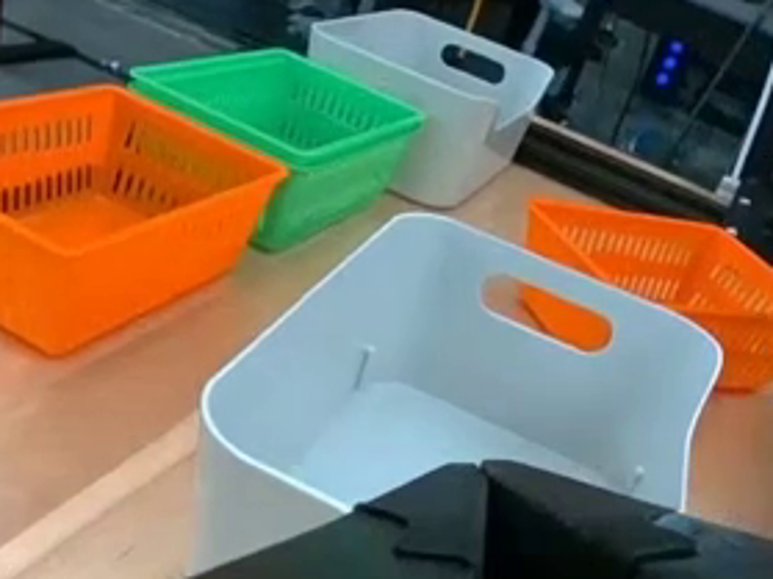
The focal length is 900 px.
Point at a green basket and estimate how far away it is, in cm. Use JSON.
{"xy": [344, 145], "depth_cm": 48.9}
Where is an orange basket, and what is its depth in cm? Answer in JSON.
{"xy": [67, 203], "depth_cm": 46.7}
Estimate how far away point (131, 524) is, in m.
0.304
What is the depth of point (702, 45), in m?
1.118
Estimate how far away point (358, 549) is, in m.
0.069
